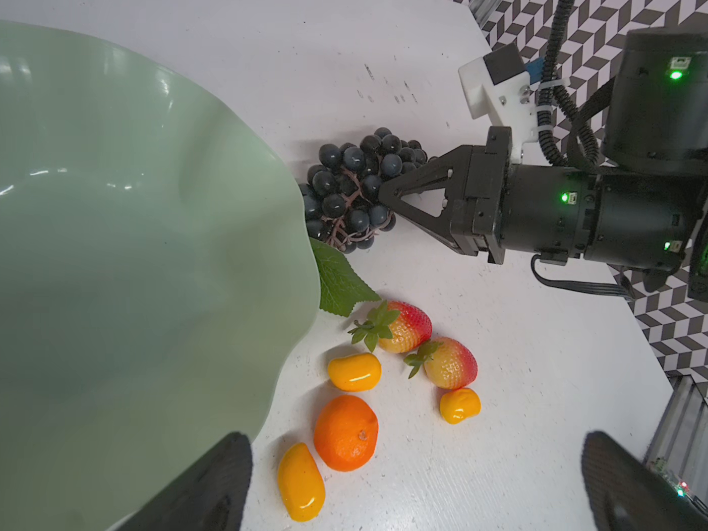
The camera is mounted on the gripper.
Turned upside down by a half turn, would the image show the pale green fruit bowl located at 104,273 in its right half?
yes
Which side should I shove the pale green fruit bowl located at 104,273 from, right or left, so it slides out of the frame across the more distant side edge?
left
